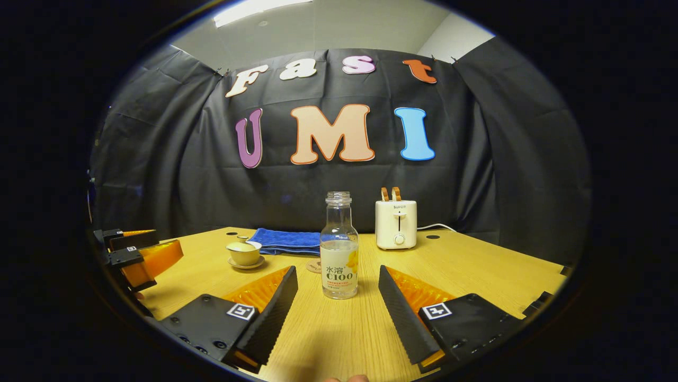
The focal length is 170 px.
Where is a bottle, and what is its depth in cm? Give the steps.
Location: (337, 234)
Opposite edges: (320, 245), (358, 245)
Size in the image = 358 - 320 = 38 px
True size ≈ 5.6 cm
Depth = focal length × true size / size in the image = 170 × 5.6 / 38 = 25.1 cm
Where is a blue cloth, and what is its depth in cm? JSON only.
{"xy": [278, 242], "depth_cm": 47.6}
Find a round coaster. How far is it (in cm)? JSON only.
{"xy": [314, 267], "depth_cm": 36.6}
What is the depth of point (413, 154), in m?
0.654
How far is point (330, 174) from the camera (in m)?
0.697
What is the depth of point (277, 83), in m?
0.734
